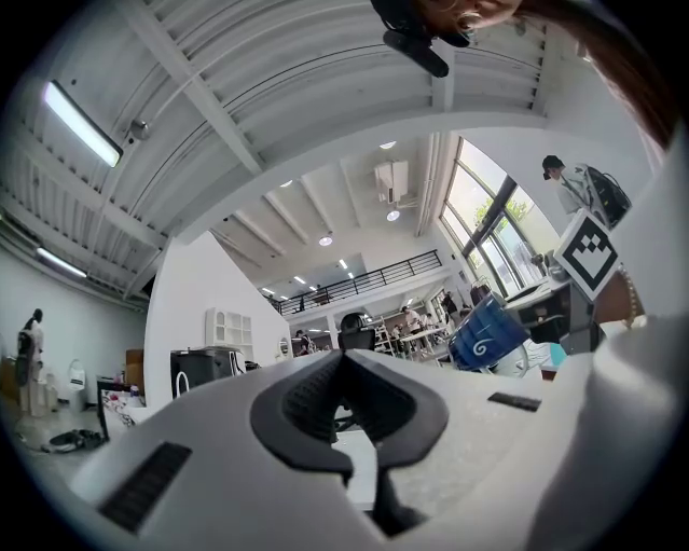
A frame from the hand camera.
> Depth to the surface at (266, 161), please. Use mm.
1310
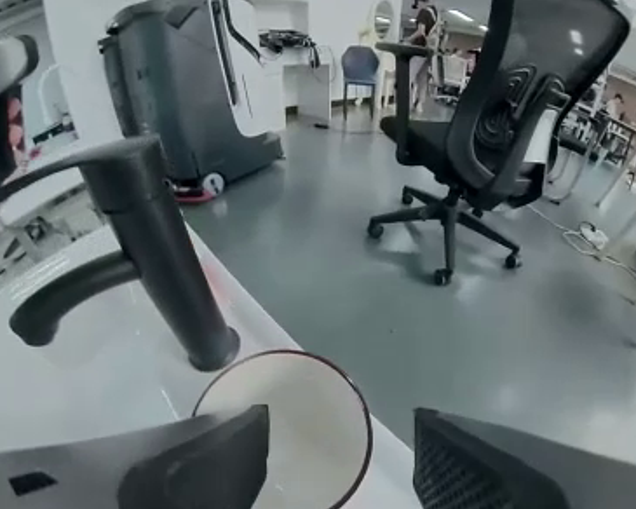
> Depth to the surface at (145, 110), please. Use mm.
1216
